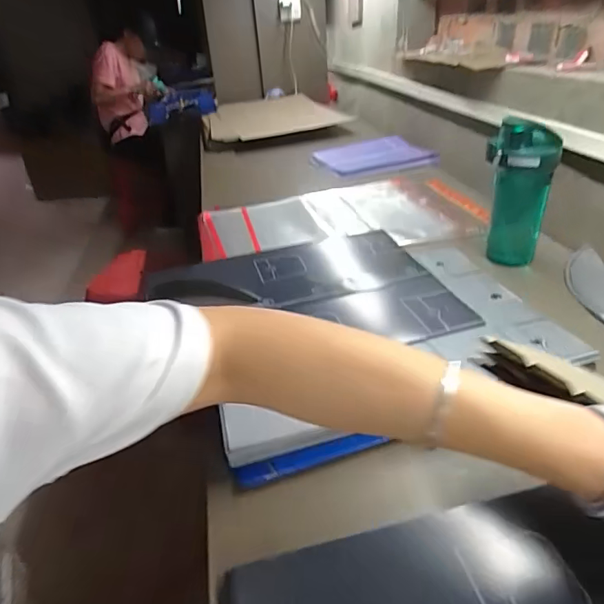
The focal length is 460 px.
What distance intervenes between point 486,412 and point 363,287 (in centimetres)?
38.7

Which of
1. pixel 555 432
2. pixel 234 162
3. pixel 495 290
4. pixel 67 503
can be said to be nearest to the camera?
pixel 555 432

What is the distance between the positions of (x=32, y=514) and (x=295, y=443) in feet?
1.014

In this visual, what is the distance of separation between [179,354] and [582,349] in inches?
17.55

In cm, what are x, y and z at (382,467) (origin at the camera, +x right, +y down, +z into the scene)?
(7.6, 15.7, 45.0)

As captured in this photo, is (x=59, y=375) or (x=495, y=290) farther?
(x=495, y=290)

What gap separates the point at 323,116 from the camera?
5.560ft

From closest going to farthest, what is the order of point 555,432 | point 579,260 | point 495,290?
point 555,432, point 495,290, point 579,260

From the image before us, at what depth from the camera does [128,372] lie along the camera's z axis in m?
0.252

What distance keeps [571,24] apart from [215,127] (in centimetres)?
135.4

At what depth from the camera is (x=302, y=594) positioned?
13.22 inches

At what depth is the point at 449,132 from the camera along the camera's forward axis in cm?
138.1

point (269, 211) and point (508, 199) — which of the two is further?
point (269, 211)

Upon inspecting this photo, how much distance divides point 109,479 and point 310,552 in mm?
283

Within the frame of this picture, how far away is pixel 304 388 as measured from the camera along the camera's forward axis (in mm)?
305

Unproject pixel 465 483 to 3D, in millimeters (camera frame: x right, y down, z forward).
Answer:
(150, 165, 437)

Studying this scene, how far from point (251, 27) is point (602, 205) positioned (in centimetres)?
220.8

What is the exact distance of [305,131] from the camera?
1551mm

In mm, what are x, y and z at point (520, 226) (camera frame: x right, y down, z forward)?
(361, -125, 760)

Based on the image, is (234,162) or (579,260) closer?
(579,260)

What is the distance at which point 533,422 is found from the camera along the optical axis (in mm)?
278

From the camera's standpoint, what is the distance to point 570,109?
847mm

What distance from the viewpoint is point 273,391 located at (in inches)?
12.31
